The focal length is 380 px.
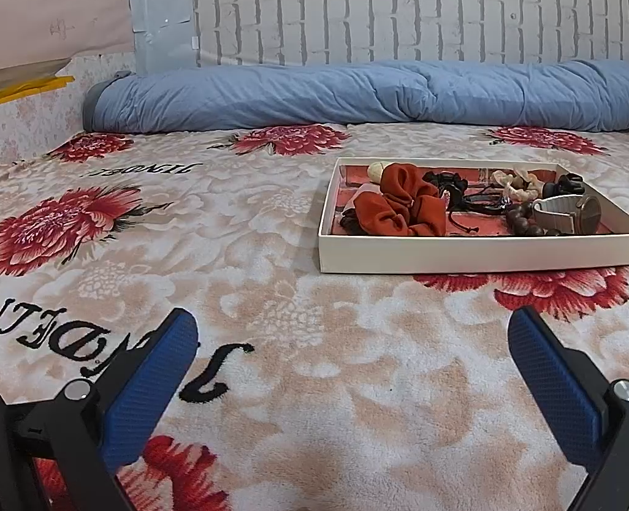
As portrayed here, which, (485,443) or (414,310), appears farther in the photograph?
(414,310)

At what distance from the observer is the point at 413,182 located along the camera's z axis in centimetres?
34.1

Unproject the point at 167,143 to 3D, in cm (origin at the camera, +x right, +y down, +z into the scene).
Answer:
(-36.6, -26.5, 85.4)

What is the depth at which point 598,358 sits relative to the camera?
7.66 inches

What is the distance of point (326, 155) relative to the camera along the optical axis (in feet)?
2.098

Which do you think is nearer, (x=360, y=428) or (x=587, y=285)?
(x=360, y=428)

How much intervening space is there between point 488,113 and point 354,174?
0.534 metres

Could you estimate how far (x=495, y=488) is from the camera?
0.455 feet

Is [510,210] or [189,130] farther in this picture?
[189,130]

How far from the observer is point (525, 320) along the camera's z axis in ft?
0.301

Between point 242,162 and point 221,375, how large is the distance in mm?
468

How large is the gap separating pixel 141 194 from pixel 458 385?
1.595 feet

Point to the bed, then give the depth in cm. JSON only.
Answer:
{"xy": [363, 416], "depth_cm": 19.2}

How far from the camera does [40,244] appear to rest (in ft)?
1.262

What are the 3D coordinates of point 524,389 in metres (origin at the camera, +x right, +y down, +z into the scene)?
(0.121, 0.084, 0.191)

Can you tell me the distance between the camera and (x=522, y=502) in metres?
0.128

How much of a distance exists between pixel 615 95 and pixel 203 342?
3.617 feet

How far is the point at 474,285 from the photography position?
29.0 cm
